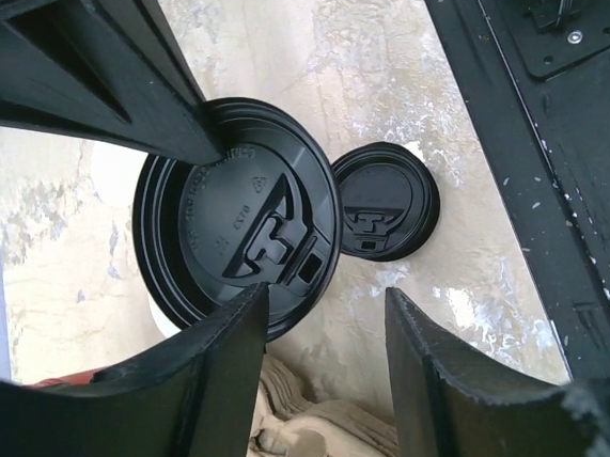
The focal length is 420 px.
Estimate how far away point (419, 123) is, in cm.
35.6
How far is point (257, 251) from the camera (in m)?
0.17
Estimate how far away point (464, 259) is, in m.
0.33
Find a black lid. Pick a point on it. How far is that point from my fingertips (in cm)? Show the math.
Where the fingertips would meet: pixel (325, 295), depth ≈ 14.8 cm
Black lid: pixel (388, 188), depth ≈ 32.2 cm
Ahead = object depth - fingertip depth = 32.2 - 14.8 = 17.4 cm
Right of the fingertips ≈ 3.9 cm
Down from the fingertips ≈ -5.4 cm
Straight-line distance = sqrt(ahead^2 + right^2 + down^2) = sqrt(17.4^2 + 3.9^2 + (-5.4)^2) = 18.6 cm
